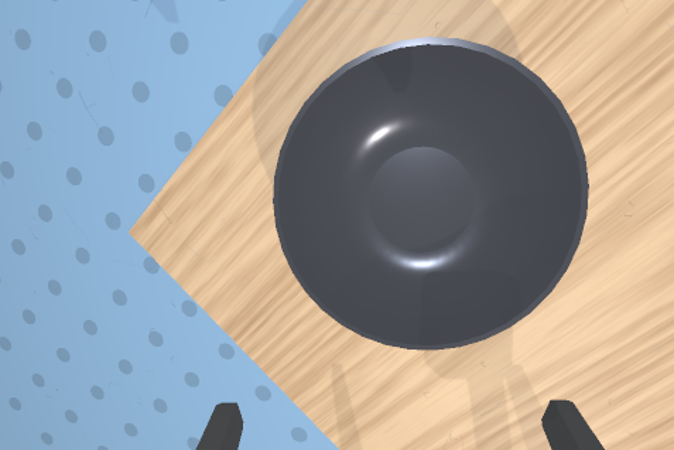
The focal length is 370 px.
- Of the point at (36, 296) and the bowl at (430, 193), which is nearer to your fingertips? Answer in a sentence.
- My pick is the bowl.
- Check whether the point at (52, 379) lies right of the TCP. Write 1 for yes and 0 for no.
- 0
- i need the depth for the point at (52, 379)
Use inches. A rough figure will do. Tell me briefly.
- Estimated at 13 inches.
